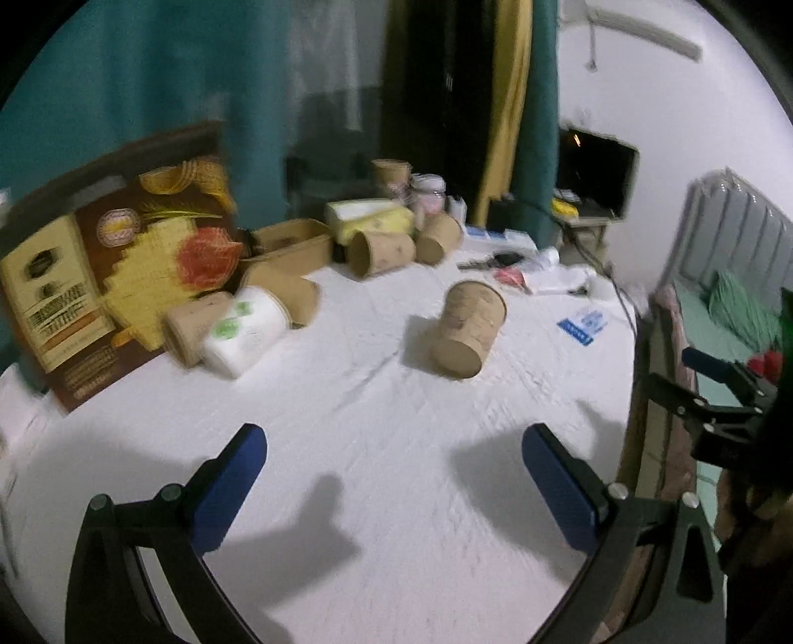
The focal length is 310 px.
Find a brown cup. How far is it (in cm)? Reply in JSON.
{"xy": [469, 330], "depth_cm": 27.7}
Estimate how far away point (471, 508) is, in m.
0.200
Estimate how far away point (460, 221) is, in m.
0.536
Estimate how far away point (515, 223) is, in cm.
98.3
